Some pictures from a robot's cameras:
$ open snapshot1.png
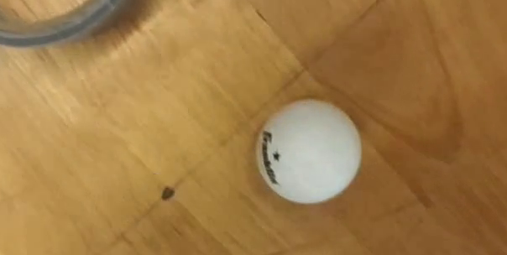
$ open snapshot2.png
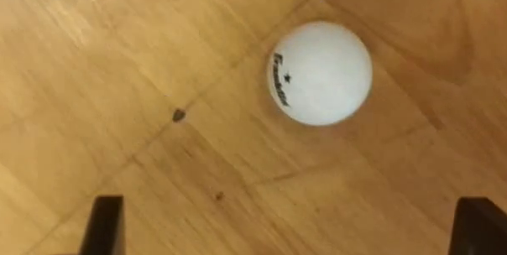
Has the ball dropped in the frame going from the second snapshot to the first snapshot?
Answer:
yes
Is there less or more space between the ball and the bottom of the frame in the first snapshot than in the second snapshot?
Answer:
less
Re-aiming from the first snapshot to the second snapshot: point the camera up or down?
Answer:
down
